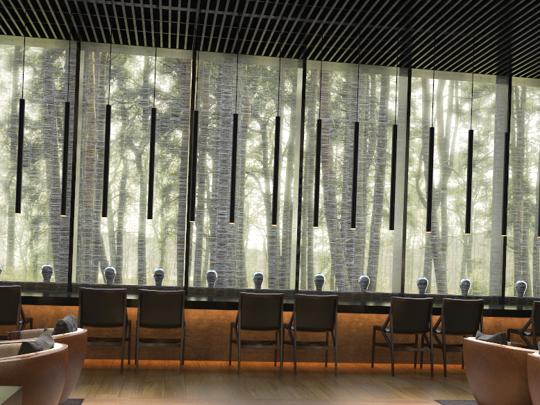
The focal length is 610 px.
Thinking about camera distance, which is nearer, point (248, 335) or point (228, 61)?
point (248, 335)

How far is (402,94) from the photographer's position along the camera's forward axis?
8.99 m

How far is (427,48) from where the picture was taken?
8210mm

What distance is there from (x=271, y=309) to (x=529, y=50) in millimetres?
4834

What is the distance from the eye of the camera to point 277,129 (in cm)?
724

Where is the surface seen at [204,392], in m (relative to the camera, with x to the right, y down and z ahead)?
(-0.56, 1.61, 5.08)

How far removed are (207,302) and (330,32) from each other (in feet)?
12.0

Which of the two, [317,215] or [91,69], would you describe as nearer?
[317,215]

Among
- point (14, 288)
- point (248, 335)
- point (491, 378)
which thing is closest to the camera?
point (491, 378)

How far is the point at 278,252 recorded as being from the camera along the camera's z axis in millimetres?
21472

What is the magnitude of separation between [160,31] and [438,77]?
3939mm

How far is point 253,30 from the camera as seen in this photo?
7768mm

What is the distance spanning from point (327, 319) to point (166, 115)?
3.65 m

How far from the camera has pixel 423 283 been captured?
28.5 ft

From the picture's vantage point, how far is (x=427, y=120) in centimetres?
890

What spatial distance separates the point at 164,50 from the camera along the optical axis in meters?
8.37

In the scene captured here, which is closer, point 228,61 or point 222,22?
point 222,22

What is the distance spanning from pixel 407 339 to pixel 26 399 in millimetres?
5157

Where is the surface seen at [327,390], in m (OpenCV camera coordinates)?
(0.52, 1.69, 5.41)

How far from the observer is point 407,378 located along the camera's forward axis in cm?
617

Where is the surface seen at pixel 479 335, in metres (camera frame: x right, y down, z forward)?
(1.60, 1.02, 4.67)

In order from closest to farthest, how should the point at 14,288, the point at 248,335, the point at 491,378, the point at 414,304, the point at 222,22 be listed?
the point at 491,378 → the point at 14,288 → the point at 414,304 → the point at 248,335 → the point at 222,22

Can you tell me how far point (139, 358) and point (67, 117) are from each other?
2797 mm
